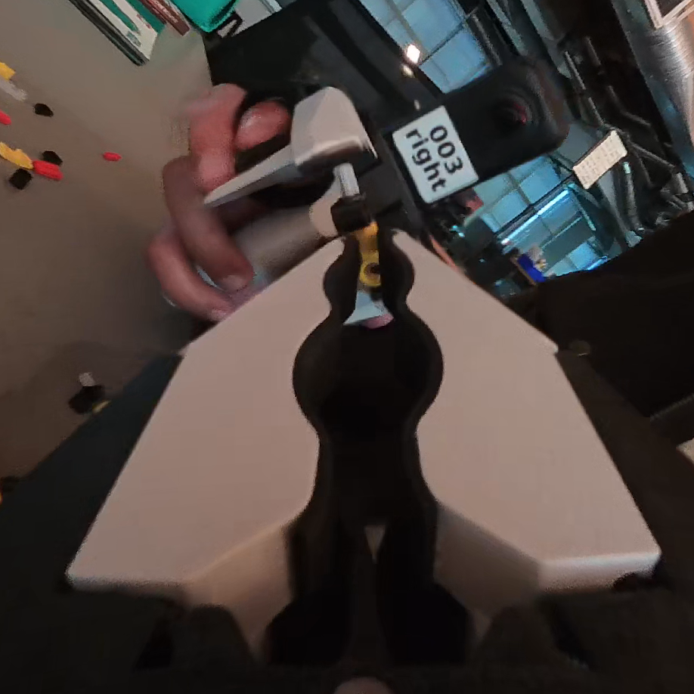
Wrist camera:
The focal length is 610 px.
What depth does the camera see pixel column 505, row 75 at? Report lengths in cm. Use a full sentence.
In camera coordinates, pixel column 505, row 75 has a depth of 25.7 centimeters.
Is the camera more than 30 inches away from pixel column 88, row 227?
no
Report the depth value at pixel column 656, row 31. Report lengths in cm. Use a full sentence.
From where the picture was taken, pixel column 656, row 31 is about 367.2 centimeters away.
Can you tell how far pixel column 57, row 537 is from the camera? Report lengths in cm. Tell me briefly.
Pixel column 57, row 537 is at a depth of 7.2 centimeters.
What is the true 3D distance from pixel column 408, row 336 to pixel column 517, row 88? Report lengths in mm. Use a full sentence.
A straight line from pixel column 408, row 336 to pixel column 517, row 88 would be 200 millimeters long.
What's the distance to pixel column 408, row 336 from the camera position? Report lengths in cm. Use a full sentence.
The camera sees pixel column 408, row 336 at a depth of 10.7 centimeters.
